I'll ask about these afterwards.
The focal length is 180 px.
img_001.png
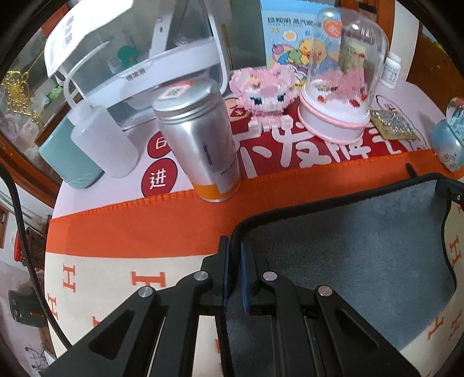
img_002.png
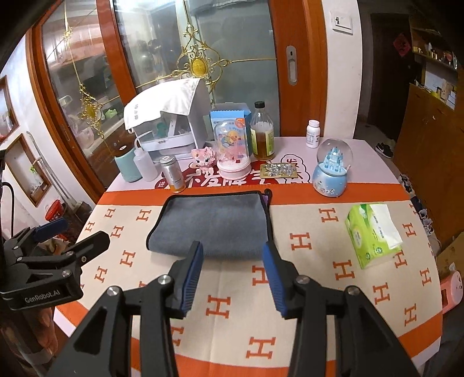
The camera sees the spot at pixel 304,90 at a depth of 555mm.
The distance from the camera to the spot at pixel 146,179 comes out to 614mm.
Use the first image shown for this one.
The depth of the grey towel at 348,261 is 132mm.
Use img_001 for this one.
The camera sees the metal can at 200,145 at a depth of 123mm.
